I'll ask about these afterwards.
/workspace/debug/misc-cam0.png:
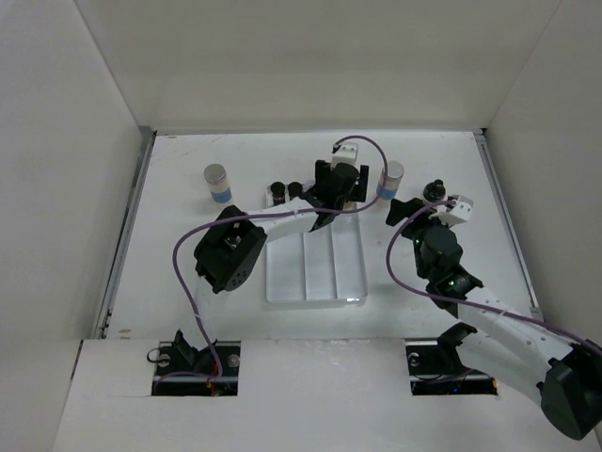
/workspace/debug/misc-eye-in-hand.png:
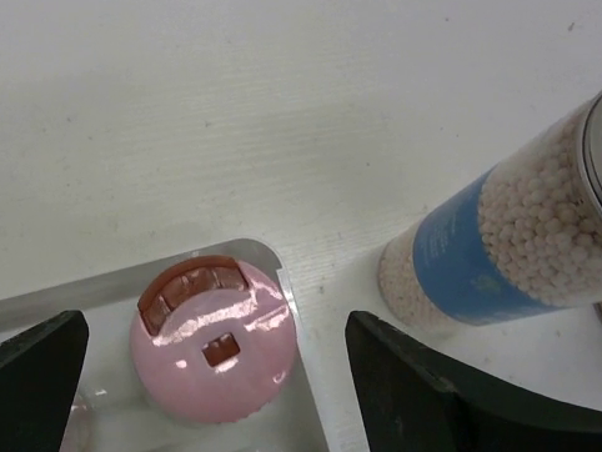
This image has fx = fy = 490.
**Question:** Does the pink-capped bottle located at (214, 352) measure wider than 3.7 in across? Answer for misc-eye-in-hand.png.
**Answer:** nope

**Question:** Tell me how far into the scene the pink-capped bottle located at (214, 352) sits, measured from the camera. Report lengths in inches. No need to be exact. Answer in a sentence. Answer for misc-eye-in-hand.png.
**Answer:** It's 5 in away.

